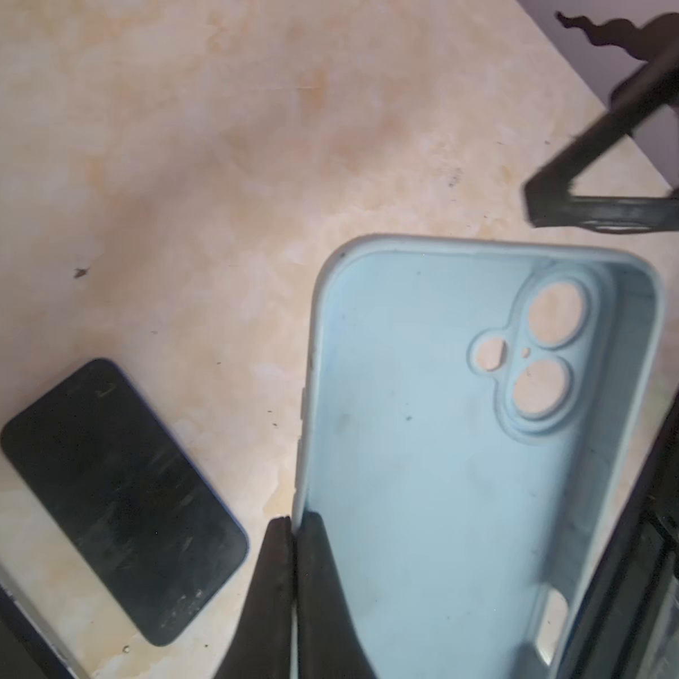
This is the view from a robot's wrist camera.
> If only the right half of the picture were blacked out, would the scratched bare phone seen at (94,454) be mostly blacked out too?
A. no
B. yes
A
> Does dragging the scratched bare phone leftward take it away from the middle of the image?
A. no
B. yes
B
